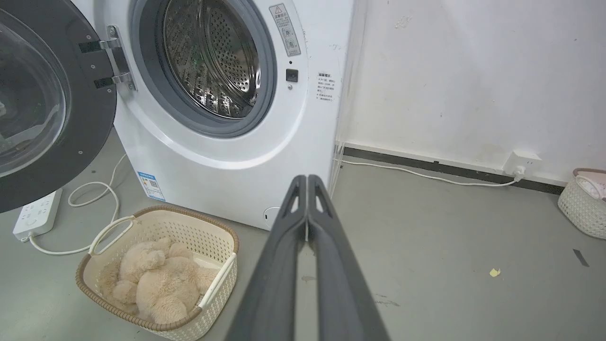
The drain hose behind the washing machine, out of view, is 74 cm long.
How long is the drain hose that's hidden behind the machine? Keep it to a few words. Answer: 74 cm long
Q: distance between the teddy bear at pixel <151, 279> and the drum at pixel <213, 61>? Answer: About 609 mm apart.
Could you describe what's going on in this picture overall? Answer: A white front-loading washing machine stands against a white wall with its round door swung open. A basket holding a fluffy beige plush toy sits on the grey floor in front of it, and part of another basket shows at the right edge. Dark gripper fingers reach in from the bottom of the view.
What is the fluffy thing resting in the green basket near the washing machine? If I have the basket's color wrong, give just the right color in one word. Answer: Cream
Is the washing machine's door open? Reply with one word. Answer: Yes
